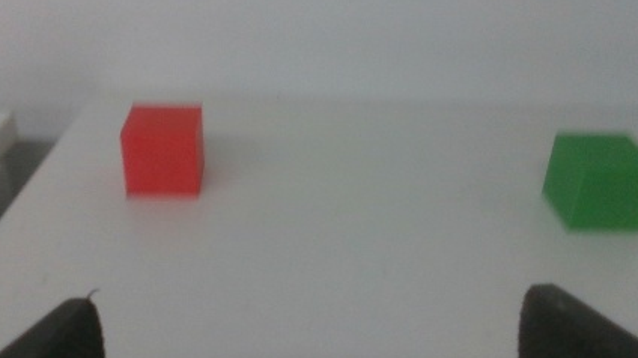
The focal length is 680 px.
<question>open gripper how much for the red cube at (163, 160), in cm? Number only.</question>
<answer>5.5</answer>
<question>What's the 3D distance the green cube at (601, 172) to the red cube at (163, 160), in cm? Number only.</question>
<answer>29.3</answer>
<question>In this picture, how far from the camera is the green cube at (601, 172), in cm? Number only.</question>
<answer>44.5</answer>
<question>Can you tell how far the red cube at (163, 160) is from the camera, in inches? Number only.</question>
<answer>18.8</answer>
